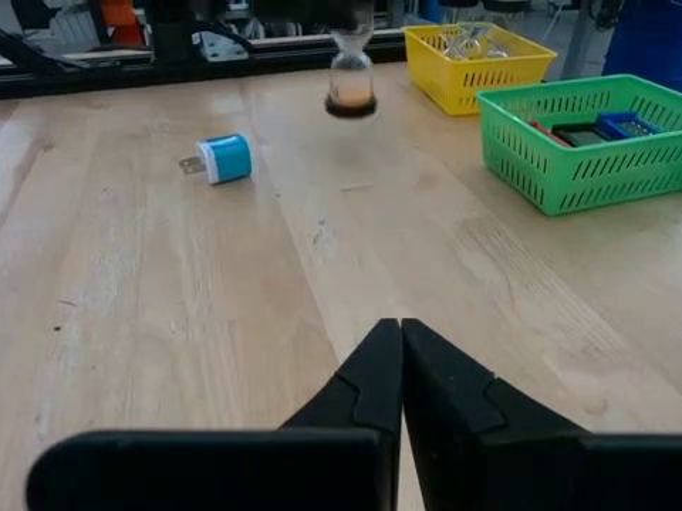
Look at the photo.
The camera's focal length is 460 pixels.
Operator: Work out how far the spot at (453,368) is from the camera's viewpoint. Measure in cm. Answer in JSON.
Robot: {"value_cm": 7.8}
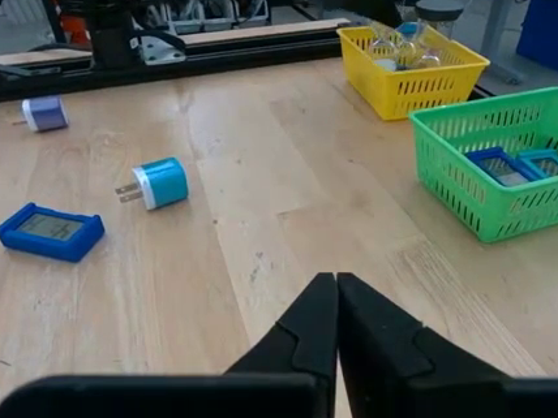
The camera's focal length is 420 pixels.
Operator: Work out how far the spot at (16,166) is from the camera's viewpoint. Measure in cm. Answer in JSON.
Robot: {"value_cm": 39.3}
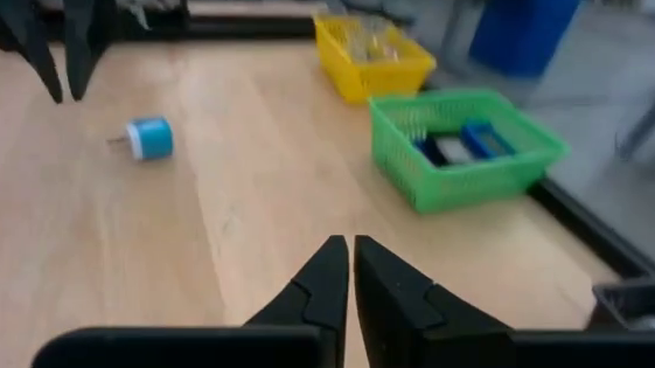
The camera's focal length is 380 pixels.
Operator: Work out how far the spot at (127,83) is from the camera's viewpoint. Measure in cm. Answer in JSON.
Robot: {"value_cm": 42.7}
